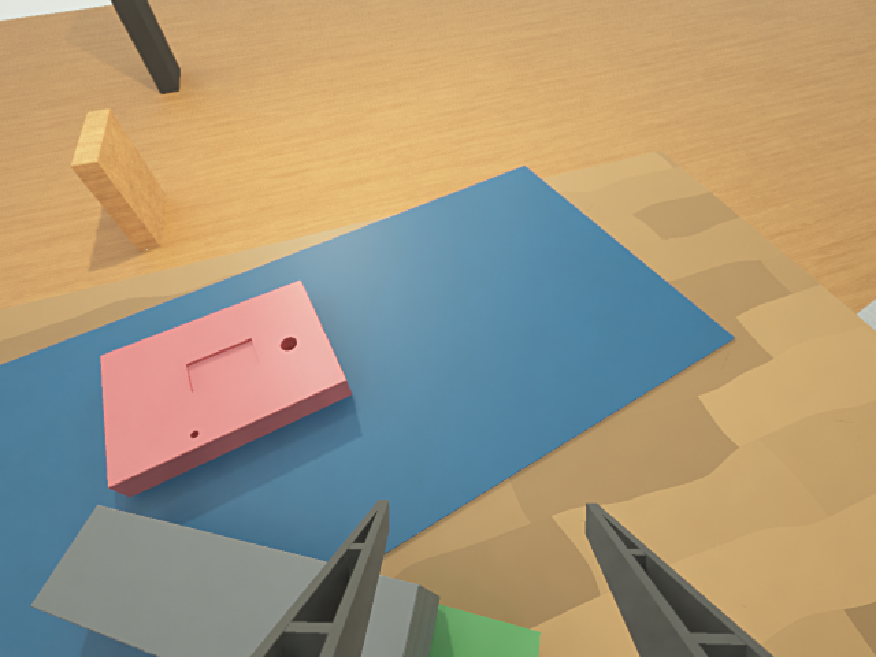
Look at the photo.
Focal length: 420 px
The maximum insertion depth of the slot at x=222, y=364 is 3 millimeters.
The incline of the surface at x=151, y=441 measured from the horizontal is 0 deg.
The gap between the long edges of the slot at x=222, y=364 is 27 millimeters.
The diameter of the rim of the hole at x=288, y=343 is 13 millimeters.
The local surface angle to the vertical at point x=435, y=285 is 90 deg.
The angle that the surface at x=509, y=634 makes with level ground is 0 deg.
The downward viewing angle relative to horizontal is 54 deg.
